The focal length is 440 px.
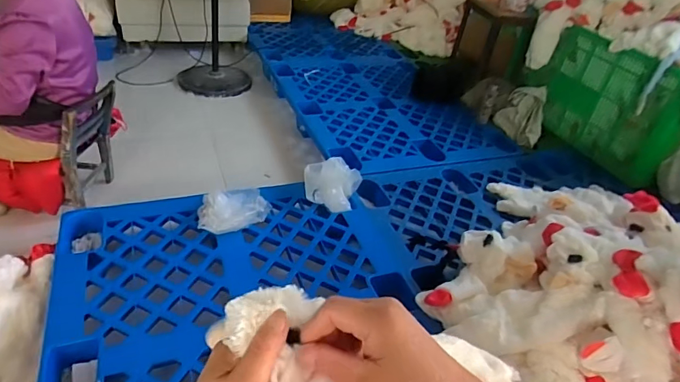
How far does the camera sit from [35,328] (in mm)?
1195

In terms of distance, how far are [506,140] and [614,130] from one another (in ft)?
1.99

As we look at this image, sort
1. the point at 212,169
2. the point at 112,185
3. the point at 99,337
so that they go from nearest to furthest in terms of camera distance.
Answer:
the point at 99,337 → the point at 112,185 → the point at 212,169

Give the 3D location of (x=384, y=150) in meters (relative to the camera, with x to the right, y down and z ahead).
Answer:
(0.215, -0.194, 2.100)

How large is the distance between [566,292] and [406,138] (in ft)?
4.09

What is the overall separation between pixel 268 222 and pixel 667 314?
3.758ft

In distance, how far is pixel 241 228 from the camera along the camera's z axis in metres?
1.47

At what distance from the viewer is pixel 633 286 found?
1.11 metres

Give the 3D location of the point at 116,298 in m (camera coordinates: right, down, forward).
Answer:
(-0.611, 0.295, 1.203)

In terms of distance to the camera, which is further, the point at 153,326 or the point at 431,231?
the point at 431,231

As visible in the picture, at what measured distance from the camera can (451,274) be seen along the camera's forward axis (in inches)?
56.10

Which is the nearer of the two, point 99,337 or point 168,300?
point 99,337

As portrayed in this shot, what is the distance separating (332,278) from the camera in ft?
4.50

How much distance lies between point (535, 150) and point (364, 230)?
1374 millimetres

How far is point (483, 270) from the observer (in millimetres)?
1353

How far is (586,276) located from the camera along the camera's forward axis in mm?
1192

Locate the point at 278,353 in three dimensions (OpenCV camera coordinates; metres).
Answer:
(-0.046, 0.122, 0.331)

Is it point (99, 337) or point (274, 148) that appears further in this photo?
point (274, 148)

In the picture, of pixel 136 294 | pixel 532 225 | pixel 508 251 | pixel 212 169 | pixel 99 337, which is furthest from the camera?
pixel 212 169

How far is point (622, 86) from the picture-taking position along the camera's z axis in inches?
97.21

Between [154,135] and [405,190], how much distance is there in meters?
1.25

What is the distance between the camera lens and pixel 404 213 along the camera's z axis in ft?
5.65

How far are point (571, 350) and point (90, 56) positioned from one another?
5.373 feet
